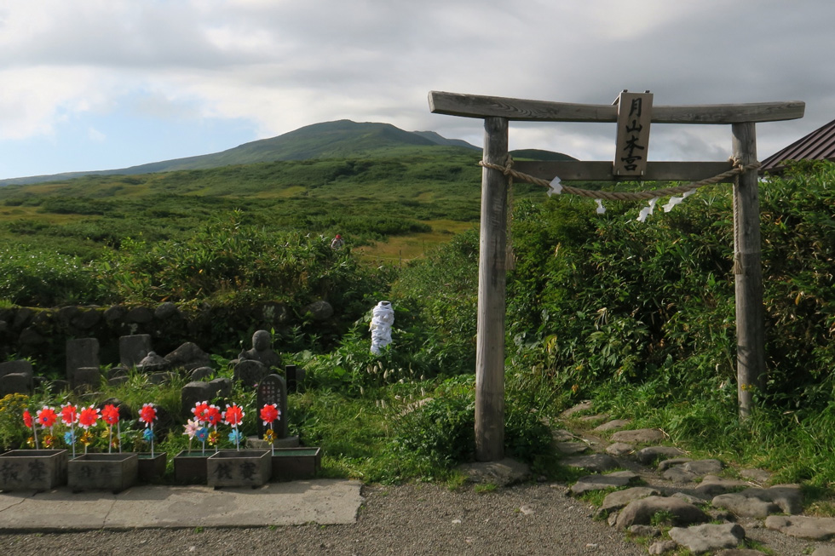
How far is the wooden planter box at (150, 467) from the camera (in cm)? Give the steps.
Opposite edges: (152, 454), (152, 483)
Physical span ≈ 22.7 cm
Span in the image = 483 - 454 = 29 px
Focal length ≈ 690 px
Distance from the camera = focal length × physical span / span in the image = 690 × 22.7 / 29 = 540.1 cm
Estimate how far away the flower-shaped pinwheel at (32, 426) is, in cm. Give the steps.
Opposite edges: (25, 409), (38, 448)
Physical span ≈ 34.4 cm
Span in the image = √((38 - 25)² + (448 - 409)²) = 41 px
Distance from the camera = focal length × physical span / span in the image = 690 × 34.4 / 41 = 578.9 cm
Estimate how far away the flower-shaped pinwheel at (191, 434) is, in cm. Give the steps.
Opposite edges: (197, 421), (187, 448)
Physical span ≈ 23.9 cm
Span in the image = √((197 - 187)² + (448 - 421)²) = 29 px
Distance from the camera = focal length × physical span / span in the image = 690 × 23.9 / 29 = 568.7 cm
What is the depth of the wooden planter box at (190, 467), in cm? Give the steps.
Opposite edges: (175, 481), (212, 452)
Physical span ≈ 37.1 cm
Span in the image = √((212 - 175)² + (481 - 452)²) = 47 px
Distance from the camera = focal length × physical span / span in the image = 690 × 37.1 / 47 = 544.7 cm
